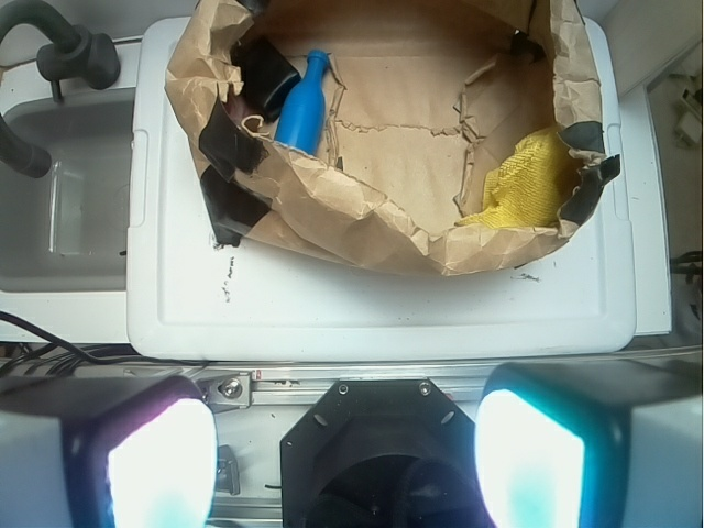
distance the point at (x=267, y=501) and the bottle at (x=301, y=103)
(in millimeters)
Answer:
I get 309 millimeters.
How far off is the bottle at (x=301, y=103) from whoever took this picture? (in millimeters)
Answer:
The bottle at (x=301, y=103) sits about 274 millimeters away.
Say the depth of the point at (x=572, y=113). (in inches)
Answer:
Looks like 7.5 inches.
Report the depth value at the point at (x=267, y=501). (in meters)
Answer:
Its depth is about 0.275 meters.
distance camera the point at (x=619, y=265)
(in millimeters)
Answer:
That's 283 millimeters.
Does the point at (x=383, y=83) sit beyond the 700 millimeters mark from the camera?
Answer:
No
